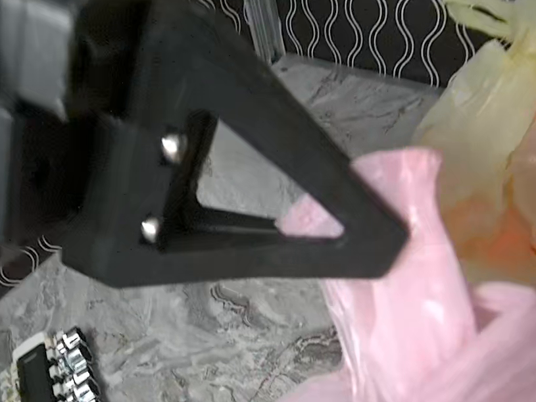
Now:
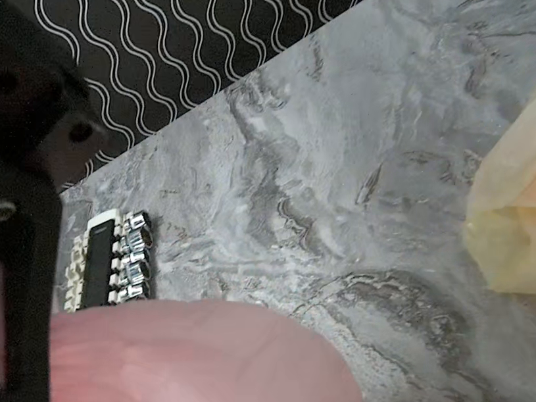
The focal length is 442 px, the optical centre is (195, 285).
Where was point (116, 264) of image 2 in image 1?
[59, 389]
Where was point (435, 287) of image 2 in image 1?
hidden
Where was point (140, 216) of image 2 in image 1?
[74, 334]
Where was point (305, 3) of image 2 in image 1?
hidden
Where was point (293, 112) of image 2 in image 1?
hidden
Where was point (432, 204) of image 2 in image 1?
hidden
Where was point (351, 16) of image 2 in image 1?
hidden
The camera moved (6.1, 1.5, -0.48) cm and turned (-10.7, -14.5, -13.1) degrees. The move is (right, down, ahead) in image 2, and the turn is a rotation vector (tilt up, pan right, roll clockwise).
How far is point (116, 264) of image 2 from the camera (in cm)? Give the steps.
In image 1: (59, 389)
Lens distortion: small, but non-square pixels can throw off triangulation
Estimated depth ≈ 52.5 cm
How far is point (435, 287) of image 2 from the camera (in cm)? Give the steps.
In image 1: hidden, so can't triangulate
Estimated depth ≈ 37.2 cm
